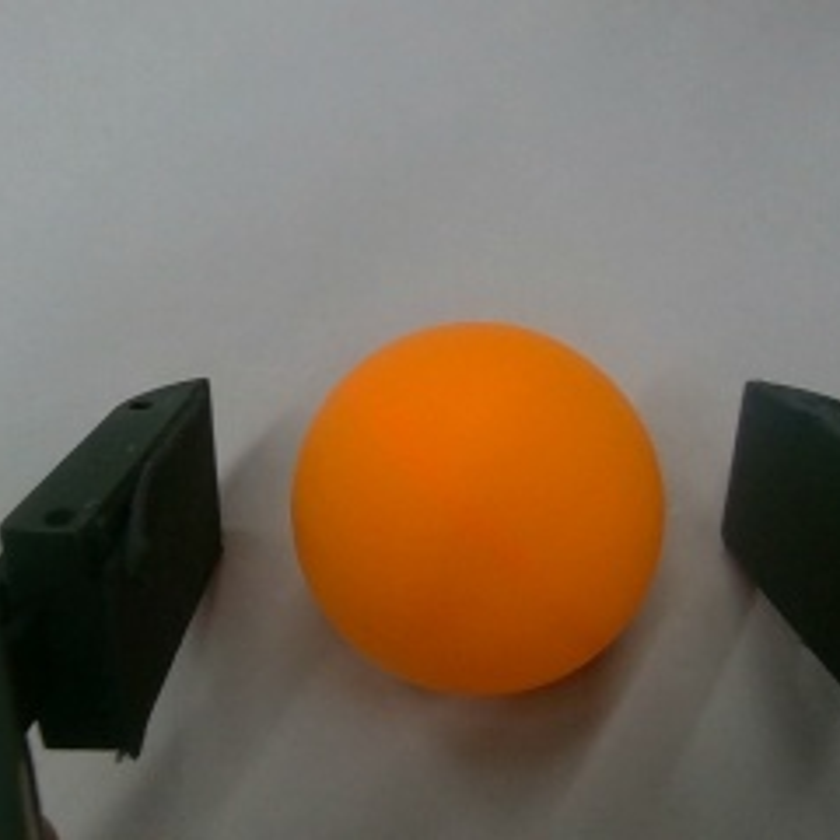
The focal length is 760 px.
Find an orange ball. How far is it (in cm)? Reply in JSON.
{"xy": [477, 509], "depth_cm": 6.9}
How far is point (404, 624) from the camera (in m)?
0.07
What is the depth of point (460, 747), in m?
0.09
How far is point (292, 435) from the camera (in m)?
0.11
